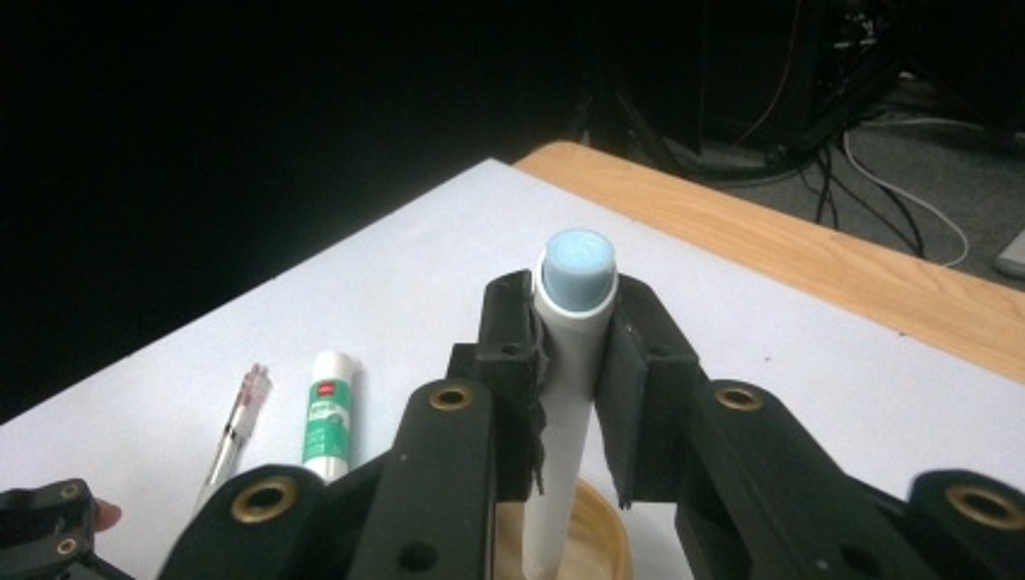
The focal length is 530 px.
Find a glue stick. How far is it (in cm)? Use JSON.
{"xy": [329, 412], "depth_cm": 30.8}
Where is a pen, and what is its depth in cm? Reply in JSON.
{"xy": [255, 390], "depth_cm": 35.7}
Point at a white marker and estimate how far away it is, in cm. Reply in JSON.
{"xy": [574, 329], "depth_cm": 8.9}
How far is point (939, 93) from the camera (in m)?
1.669
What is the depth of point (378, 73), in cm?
109.3
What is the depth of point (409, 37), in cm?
110.4
